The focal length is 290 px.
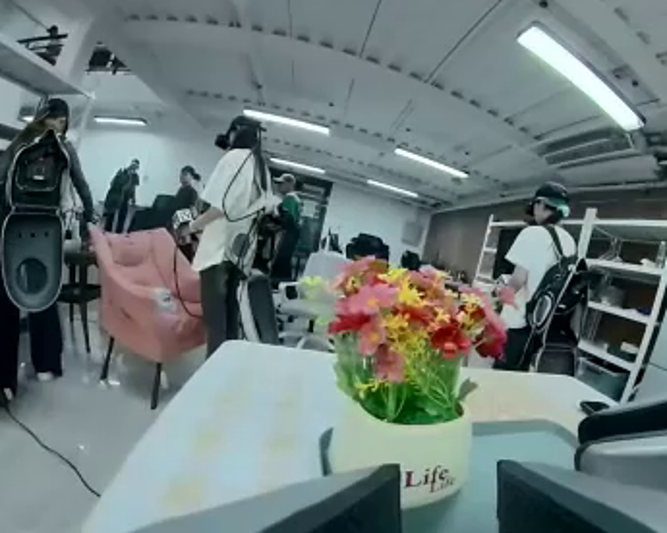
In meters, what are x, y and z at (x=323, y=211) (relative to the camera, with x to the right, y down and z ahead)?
(-0.217, -1.142, 6.353)

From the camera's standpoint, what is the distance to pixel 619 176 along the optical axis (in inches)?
88.93

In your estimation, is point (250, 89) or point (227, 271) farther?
point (250, 89)

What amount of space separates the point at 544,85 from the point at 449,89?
1044mm

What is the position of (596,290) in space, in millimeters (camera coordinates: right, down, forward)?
(2785, 151, 2291)

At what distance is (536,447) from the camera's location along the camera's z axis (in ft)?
0.829

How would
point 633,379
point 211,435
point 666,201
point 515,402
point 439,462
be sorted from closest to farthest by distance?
point 439,462
point 211,435
point 515,402
point 633,379
point 666,201

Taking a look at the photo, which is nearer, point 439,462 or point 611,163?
point 439,462

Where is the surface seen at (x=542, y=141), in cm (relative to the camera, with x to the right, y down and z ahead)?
(233.0, -164.4, 283.9)

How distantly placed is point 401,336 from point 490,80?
3.266m

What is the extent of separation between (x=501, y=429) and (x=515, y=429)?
0.024 m

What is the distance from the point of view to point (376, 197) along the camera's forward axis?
242.94 inches

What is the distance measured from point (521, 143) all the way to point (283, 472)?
4.019 m

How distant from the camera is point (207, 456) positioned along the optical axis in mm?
238

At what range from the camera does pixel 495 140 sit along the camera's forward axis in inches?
138.49

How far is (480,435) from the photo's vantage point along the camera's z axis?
284 mm

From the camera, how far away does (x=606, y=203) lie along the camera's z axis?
2559 millimetres

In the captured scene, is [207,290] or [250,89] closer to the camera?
[207,290]

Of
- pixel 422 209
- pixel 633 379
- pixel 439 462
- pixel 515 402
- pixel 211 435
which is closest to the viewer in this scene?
pixel 439 462

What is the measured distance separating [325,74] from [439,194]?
3157mm

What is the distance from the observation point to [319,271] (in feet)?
9.518

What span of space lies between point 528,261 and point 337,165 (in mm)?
5262

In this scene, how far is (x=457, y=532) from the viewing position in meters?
0.150
